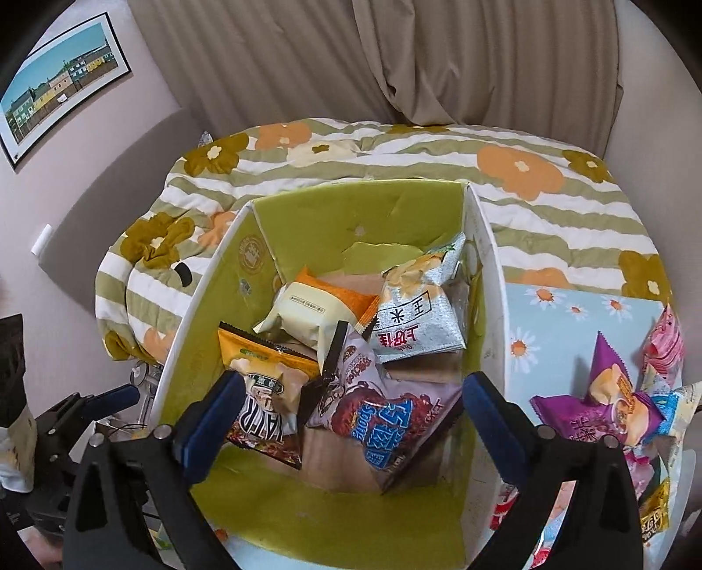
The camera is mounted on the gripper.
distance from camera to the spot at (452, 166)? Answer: about 71.3cm
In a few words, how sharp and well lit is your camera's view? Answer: Fairly sharp, with soft, even indoor light
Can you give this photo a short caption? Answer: Snack packets in an open box beside a bed
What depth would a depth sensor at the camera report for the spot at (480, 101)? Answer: about 83.9cm
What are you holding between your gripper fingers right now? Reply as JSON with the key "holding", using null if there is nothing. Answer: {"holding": null}
